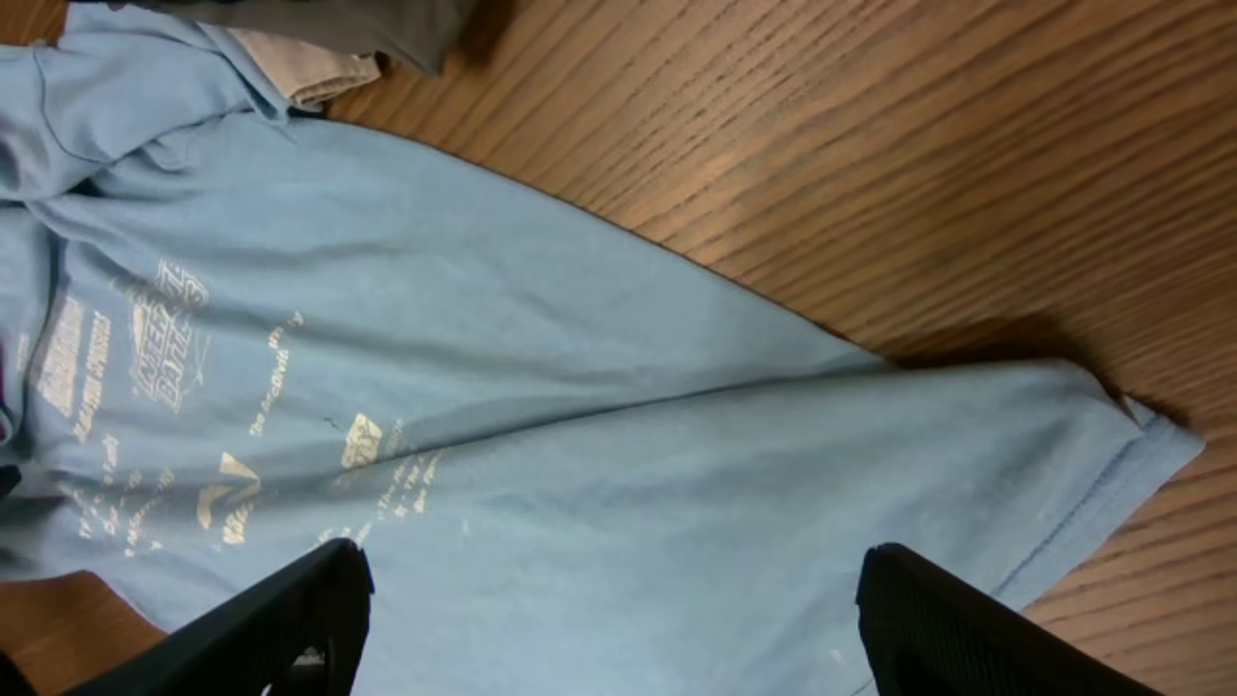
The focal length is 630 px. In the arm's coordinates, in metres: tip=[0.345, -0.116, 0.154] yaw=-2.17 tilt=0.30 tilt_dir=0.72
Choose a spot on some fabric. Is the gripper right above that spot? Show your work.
Fabric: at (341, 345)
Where the gripper would land: (737, 295)
Gap right in the picture ~ -0.192 m
Gap up in the picture ~ -0.043 m
Picture right, in the arm's axes = (cos(yaw), sin(yaw)) = (cos(-2.17), sin(-2.17)) = (-0.564, -0.826)
Picture up, in the arm's axes = (-sin(yaw), cos(yaw)) = (0.826, -0.564)
Move = gap right * picture right + gap up * picture up = -0.192 * (-0.564, -0.826) + (-0.043) * (0.826, -0.564) = (0.073, 0.183) m
Goal = tip + move = (0.345, -0.116) + (0.073, 0.183) = (0.418, 0.067) m
Distance to move = sqrt(0.073**2 + 0.183**2) = 0.197 m
Lined up (within 0.02 m)? 0.197 >= 0.02, so no
